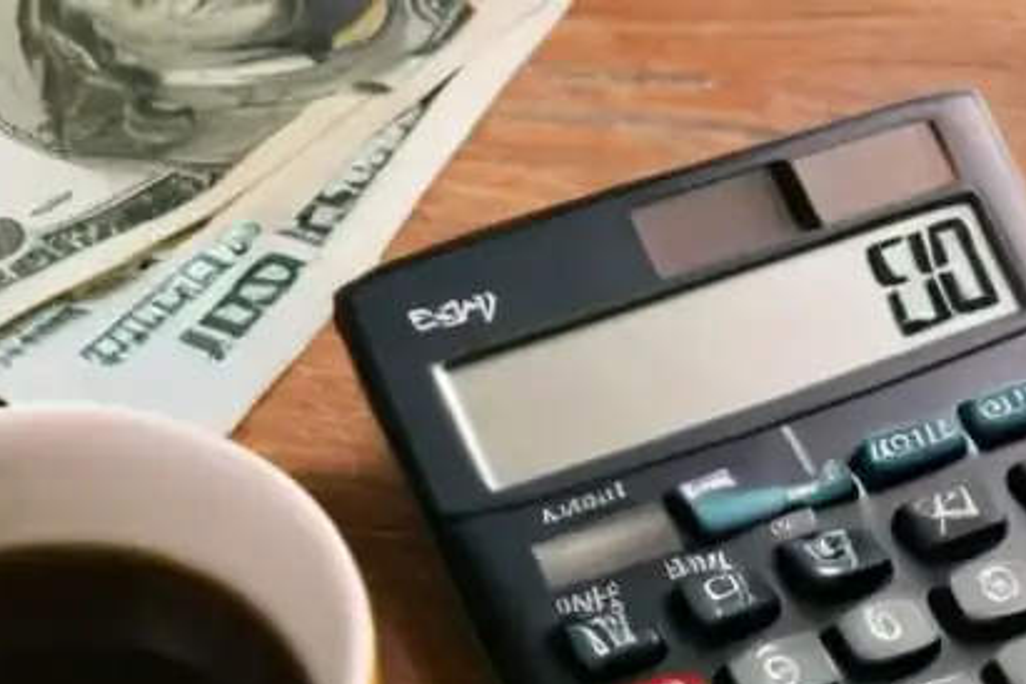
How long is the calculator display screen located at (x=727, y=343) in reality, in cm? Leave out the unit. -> 8.7
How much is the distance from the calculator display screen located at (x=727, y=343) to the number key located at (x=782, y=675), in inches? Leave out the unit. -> 2.5
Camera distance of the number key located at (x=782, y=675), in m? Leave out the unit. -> 0.511
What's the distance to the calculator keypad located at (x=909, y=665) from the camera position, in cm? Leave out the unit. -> 51.3
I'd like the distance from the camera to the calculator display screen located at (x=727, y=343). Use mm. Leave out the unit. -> 551
